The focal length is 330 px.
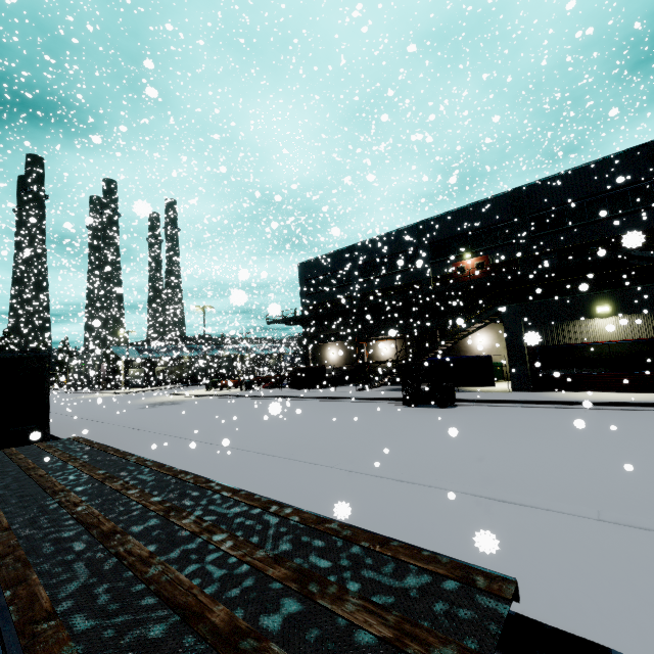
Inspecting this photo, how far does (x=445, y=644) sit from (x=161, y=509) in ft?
10.1

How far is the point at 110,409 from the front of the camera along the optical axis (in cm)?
2867

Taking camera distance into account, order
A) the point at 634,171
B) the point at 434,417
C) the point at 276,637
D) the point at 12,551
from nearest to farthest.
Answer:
the point at 276,637
the point at 12,551
the point at 434,417
the point at 634,171

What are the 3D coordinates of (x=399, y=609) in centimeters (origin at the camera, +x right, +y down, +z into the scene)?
(42, 166, 193)

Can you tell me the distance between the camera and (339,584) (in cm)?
218

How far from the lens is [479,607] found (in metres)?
1.90

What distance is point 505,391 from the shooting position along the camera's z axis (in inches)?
778

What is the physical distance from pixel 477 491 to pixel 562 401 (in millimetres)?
11514

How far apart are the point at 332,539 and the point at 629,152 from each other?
3073 cm

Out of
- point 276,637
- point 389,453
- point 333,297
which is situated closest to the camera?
point 276,637

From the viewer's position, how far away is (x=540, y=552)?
410 cm

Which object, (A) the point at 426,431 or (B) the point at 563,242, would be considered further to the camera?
(B) the point at 563,242

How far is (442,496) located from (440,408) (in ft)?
36.7

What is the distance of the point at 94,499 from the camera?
404 cm

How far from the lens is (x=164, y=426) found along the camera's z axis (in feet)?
57.2

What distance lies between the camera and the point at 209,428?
51.9 feet

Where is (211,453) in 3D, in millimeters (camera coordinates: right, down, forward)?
(-3608, 3926, 10172)

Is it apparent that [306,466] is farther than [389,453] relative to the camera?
No

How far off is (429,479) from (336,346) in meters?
30.7

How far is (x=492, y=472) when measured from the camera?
756 centimetres

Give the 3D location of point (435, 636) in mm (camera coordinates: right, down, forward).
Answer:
(569, 1616, 1710)

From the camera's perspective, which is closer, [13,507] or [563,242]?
[13,507]

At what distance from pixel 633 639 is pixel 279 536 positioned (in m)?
3.19
